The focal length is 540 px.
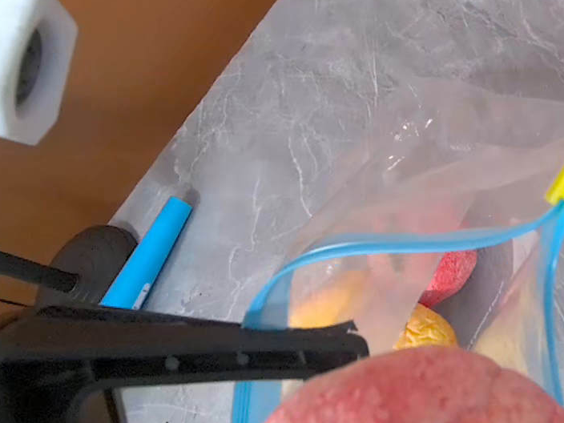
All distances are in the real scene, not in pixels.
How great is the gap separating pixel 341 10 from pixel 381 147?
0.160 m

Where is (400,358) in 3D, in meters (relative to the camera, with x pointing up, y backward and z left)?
(-0.020, -0.079, -0.018)

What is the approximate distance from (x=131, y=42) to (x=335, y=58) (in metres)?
0.205

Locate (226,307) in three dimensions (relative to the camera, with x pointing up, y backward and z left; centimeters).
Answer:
(-7.2, -48.2, 4.0)

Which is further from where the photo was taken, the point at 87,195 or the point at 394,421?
the point at 87,195

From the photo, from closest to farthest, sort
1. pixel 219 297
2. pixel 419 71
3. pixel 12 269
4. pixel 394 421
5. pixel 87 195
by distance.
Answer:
pixel 394 421 → pixel 419 71 → pixel 219 297 → pixel 12 269 → pixel 87 195

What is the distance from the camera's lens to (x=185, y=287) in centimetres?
51.6

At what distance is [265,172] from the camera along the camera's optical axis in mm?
511

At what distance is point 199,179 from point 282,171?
96 mm

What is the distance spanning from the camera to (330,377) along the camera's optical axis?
0.081 metres

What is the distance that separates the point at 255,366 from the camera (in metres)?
0.136

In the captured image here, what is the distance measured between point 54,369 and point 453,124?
1.148 feet

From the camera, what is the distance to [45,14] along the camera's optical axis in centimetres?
13.5

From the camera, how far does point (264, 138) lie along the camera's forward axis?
52.5cm

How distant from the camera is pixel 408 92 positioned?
0.447 m

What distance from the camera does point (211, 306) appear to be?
491 millimetres

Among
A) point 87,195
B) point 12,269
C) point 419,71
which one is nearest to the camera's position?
point 419,71

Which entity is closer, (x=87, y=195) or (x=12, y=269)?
(x=12, y=269)

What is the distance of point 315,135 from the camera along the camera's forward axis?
1.613ft

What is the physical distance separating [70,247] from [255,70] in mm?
235

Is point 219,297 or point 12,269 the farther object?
point 12,269

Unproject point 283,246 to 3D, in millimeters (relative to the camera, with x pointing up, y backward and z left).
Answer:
(-26, -469, -5)

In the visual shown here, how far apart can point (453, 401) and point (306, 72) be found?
478 mm
